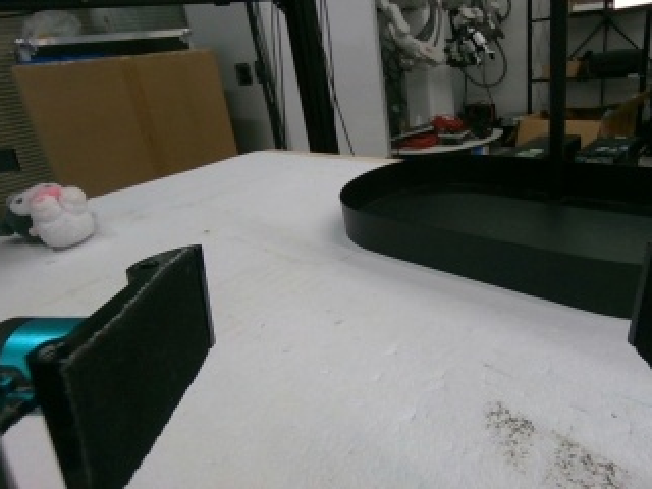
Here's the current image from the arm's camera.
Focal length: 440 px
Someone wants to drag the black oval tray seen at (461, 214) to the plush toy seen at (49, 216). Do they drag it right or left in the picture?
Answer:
Left
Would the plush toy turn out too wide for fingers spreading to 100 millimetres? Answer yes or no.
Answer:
No
